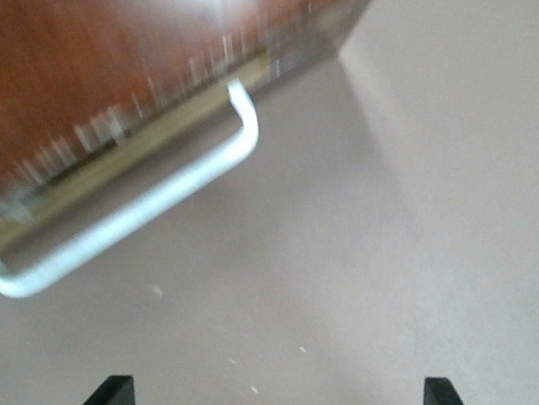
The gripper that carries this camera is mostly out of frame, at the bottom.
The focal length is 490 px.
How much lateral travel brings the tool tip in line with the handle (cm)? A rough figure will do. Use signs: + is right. -5
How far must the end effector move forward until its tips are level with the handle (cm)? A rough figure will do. 13
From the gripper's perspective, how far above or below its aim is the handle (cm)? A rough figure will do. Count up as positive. 8
